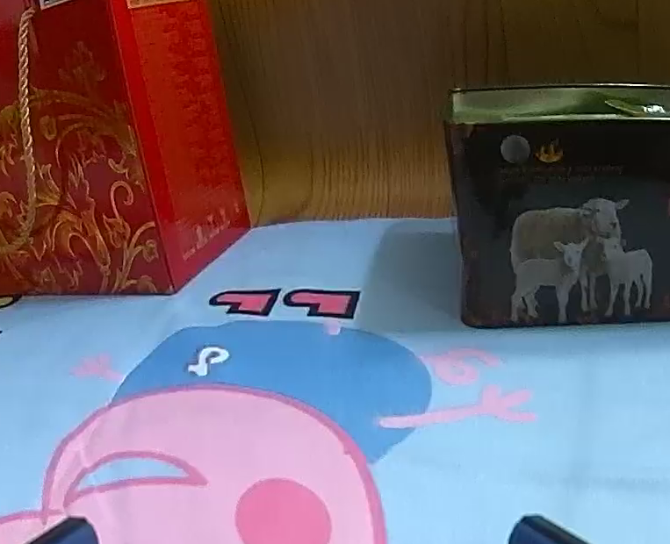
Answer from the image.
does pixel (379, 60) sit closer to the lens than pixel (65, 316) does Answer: no
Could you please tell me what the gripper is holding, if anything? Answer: Nothing
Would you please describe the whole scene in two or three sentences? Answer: A light blue cloth with a pink cartoon character printed on it covers a surface in front of a wood-grain backdrop. A red bag or box with gold patterns and a rope handle stands on the left, and a dark container decorated with a sheep and two lambs stands on the right. The tips of the gripper show at the bottom edge of the photo.
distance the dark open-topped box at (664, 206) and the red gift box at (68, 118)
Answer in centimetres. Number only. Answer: 28.4
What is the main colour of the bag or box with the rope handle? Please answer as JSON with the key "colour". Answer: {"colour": "red"}
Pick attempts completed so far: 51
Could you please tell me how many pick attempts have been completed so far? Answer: 51 pick attempts
